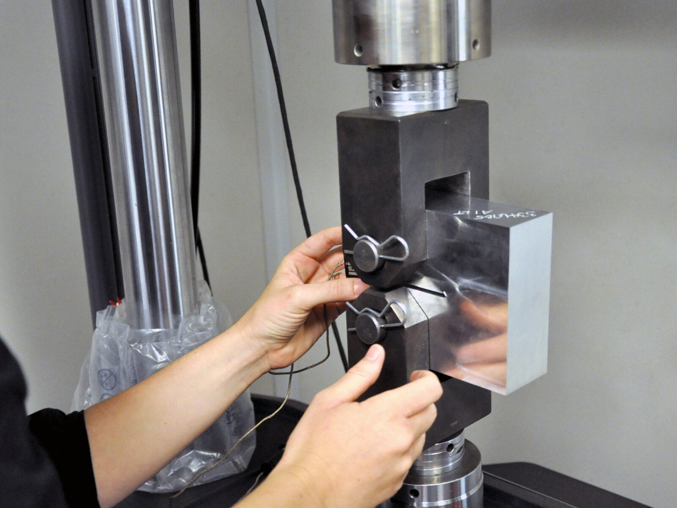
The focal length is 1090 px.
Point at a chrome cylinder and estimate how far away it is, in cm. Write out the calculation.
Position in the image: (413, 89)
Endpoints: (369, 91), (458, 87)
Span in pixels = sqrt((458 - 369)^2 + (91 - 87)^2) = 89 px
Actual span: about 8.2 cm
Depth = focal length * actual span / span in pixels = 1090 * 8.2 / 89 = 100.4 cm
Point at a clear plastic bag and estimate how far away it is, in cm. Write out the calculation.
Position in the image: (149, 357)
Endpoints: (107, 308), (235, 473)
Span in pixels = sqrt((235 - 107)^2 + (473 - 308)^2) = 209 px
Actual span: about 24.9 cm
Depth = focal length * actual span / span in pixels = 1090 * 24.9 / 209 = 129.9 cm
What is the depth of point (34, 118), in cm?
152.3
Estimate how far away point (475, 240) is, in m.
0.984
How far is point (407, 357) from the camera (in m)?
1.030
